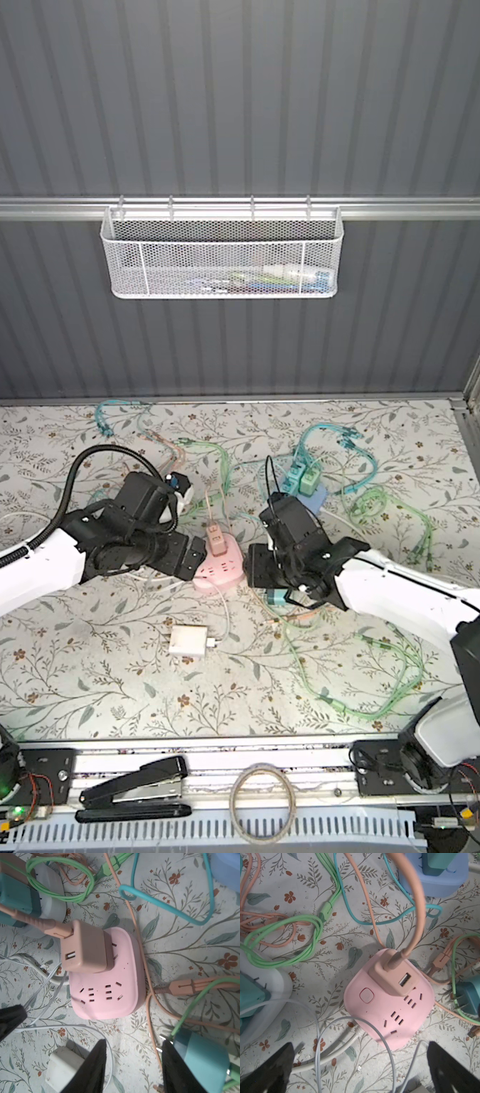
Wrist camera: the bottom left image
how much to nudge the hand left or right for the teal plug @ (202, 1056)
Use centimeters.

6.0 cm to the right to line up with the teal plug @ (202, 1056).

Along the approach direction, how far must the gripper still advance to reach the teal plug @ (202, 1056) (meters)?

Roughly 0.010 m ahead of the tips.

